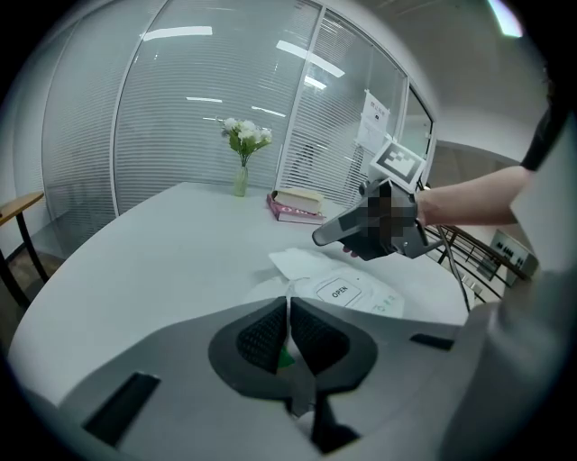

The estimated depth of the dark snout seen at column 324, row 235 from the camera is 19.1 cm.
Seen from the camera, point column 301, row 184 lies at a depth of 89.6 cm.
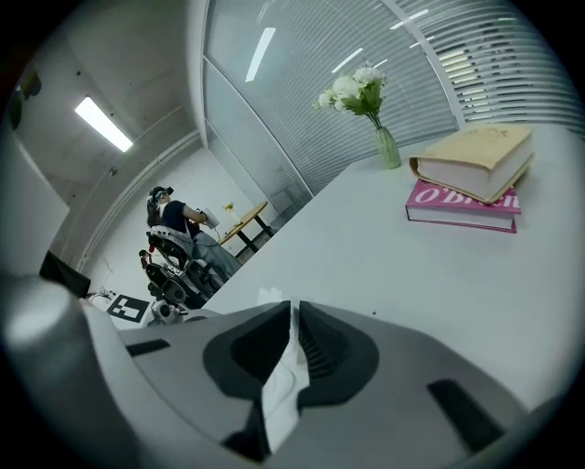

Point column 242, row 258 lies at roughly 306.0 cm from the camera.
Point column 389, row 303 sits 12.6 cm from the camera.
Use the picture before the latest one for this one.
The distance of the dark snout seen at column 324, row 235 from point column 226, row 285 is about 14.6 cm.
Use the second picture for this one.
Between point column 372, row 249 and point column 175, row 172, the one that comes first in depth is point column 372, row 249.
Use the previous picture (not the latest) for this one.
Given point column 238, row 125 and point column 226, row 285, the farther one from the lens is point column 238, row 125.
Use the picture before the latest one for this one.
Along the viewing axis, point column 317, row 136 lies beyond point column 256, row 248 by 53.5 cm.
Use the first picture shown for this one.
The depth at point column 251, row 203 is 50.4 cm.
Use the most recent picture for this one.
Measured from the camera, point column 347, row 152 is 69.3 cm away.
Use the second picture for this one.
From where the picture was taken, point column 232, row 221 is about 299.1 cm away.
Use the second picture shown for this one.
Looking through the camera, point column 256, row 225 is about 319.3 cm away.
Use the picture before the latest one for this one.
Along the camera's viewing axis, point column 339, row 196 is 105.7 cm out.
